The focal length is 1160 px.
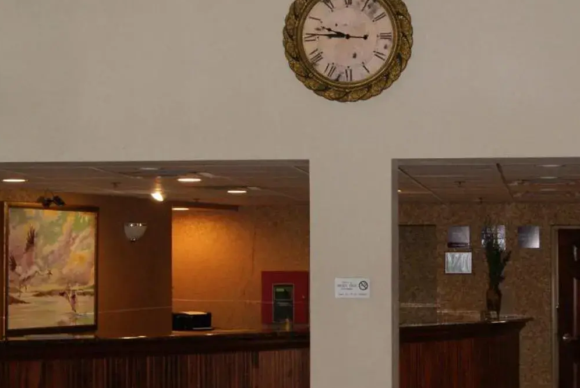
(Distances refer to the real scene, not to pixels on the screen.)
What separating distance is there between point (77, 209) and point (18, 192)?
0.82 metres

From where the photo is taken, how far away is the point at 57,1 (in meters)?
6.61

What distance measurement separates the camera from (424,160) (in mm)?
6330

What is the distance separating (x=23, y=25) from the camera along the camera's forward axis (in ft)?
21.7

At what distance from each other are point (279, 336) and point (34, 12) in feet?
9.29

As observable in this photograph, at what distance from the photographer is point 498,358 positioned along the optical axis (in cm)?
998

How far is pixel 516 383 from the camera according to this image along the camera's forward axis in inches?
414

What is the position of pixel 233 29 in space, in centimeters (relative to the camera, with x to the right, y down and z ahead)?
(-31, -91, 644)

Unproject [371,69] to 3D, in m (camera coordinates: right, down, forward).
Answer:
(0.45, -0.68, 6.30)

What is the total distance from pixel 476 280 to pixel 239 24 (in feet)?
17.6

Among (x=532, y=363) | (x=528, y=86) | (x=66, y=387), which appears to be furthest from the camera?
(x=532, y=363)

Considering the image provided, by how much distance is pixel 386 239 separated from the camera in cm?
626

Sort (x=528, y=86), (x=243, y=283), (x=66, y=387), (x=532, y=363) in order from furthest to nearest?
1. (x=243, y=283)
2. (x=532, y=363)
3. (x=66, y=387)
4. (x=528, y=86)

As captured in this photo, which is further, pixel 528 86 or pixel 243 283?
pixel 243 283

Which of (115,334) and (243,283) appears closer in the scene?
(115,334)

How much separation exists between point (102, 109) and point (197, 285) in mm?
7356

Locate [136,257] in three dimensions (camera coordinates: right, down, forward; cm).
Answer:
(-155, 65, 1181)

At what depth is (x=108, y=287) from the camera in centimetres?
1145

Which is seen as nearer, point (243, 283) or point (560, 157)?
point (560, 157)

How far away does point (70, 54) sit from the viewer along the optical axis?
259 inches

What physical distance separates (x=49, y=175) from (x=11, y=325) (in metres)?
3.32

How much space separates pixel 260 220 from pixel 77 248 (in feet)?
9.50

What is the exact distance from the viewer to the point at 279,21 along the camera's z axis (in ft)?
21.0
